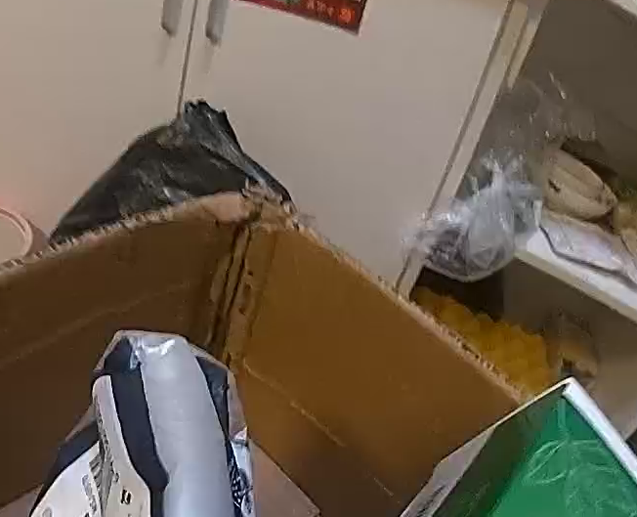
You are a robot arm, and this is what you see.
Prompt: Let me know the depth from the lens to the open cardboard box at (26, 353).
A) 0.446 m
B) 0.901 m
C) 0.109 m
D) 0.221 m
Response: D

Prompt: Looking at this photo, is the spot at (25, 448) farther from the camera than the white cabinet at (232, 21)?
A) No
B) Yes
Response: A

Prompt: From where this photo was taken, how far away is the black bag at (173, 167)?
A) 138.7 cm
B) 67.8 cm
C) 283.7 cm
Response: B

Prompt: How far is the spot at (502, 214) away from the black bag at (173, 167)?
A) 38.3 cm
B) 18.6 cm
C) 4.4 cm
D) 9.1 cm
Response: A

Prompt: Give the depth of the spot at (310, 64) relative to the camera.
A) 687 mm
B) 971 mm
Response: A

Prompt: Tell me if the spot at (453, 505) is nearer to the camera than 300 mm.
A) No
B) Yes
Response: B

